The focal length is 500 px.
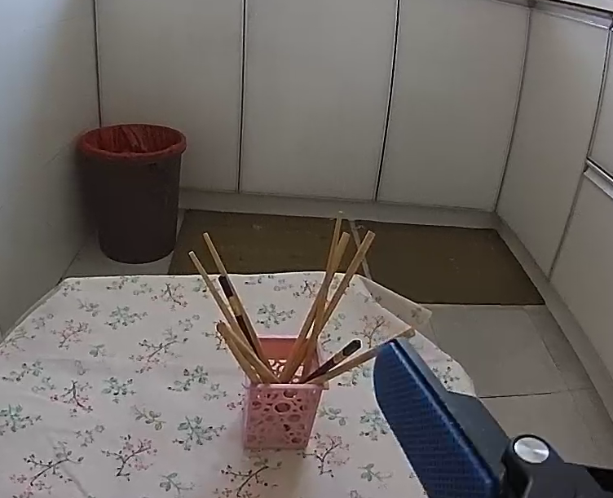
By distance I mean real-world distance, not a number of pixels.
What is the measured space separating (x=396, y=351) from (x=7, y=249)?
904 millimetres

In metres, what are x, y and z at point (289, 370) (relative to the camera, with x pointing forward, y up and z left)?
(0.505, -0.123, 0.013)

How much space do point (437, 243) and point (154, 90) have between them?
0.92m

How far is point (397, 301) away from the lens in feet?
2.70

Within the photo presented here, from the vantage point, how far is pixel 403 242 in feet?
4.79

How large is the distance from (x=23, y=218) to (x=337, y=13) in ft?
2.97

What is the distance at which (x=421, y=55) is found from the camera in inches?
49.55

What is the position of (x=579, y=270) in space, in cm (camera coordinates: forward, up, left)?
(105.6, -6.1, -65.3)

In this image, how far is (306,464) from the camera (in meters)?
0.49

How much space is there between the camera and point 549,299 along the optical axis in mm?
1233

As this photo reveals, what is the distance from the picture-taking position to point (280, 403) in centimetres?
46.6

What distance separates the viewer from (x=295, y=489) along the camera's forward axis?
46.0cm

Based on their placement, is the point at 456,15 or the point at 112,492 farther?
the point at 456,15

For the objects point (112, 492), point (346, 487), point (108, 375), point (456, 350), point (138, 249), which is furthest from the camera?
point (138, 249)

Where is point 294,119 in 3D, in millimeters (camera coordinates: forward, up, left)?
(1330, 347, 25)

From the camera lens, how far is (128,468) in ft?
1.46

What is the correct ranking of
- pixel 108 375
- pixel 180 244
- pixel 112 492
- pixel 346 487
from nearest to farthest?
pixel 112 492 < pixel 346 487 < pixel 108 375 < pixel 180 244

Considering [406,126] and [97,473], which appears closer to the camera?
[97,473]

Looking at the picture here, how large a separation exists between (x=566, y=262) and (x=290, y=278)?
0.76m

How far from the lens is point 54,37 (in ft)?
2.98

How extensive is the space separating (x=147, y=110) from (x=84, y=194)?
29.0 cm

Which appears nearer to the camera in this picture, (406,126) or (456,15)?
(456,15)

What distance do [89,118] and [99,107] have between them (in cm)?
9.0
